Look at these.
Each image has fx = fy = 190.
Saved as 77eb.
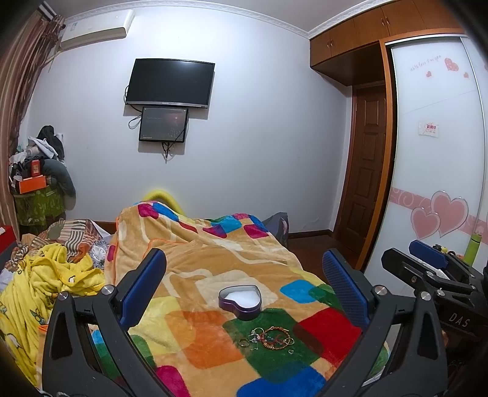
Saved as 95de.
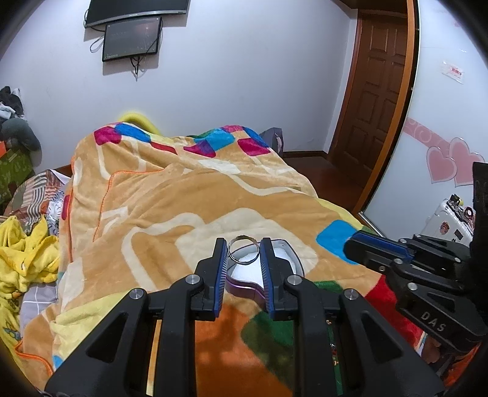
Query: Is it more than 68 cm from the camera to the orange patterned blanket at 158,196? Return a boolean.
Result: false
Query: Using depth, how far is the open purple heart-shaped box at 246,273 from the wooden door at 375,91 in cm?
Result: approx. 205 cm
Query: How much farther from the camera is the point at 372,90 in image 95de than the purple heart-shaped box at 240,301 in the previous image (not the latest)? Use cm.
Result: 95 cm
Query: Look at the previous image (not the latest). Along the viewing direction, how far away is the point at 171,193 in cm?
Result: approx. 160 cm
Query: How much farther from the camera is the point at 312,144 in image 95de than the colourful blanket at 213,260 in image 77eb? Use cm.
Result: 152 cm
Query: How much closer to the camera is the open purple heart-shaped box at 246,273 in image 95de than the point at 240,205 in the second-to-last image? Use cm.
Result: 162 cm
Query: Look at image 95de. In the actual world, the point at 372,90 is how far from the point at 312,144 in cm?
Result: approx. 99 cm
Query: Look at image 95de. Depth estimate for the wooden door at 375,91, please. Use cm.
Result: approx. 131 cm
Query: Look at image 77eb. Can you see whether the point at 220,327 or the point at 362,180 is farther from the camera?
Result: the point at 362,180
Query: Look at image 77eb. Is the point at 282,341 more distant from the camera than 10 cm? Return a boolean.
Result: true
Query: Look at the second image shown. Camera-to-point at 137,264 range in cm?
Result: approx. 21 cm
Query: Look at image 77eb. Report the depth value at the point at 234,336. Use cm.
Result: approx. 29 cm
